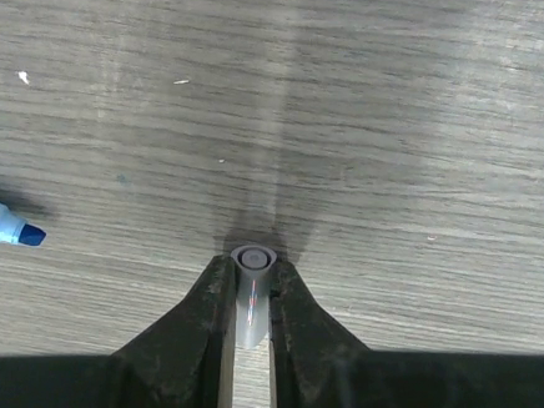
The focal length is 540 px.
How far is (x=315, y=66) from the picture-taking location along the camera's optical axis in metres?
0.12

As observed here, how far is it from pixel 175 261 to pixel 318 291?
42 millimetres

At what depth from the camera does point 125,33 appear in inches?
4.46

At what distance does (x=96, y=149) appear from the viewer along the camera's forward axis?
13.2 cm

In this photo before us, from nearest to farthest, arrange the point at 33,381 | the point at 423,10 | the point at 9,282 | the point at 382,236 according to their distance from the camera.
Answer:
the point at 33,381 → the point at 423,10 → the point at 382,236 → the point at 9,282

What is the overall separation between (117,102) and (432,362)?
106mm

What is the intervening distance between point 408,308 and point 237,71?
0.09 m

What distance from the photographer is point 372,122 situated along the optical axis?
0.402 ft

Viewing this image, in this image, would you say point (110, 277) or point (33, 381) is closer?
point (33, 381)

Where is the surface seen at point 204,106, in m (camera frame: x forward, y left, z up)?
(0.123, 0.016, 0.022)

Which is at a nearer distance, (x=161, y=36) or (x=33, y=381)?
(x=33, y=381)

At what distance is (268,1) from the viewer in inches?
4.23

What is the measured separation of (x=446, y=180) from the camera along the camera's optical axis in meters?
0.13

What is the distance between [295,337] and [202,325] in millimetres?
17

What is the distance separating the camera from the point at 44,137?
5.16 inches

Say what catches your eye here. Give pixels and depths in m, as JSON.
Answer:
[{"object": "table", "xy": [478, 89], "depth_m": 0.116}, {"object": "pale translucent cap", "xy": [253, 261], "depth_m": 0.143}]

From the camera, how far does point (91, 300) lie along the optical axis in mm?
167

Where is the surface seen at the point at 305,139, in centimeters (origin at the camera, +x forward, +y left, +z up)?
(12.6, -0.8, 1.5)
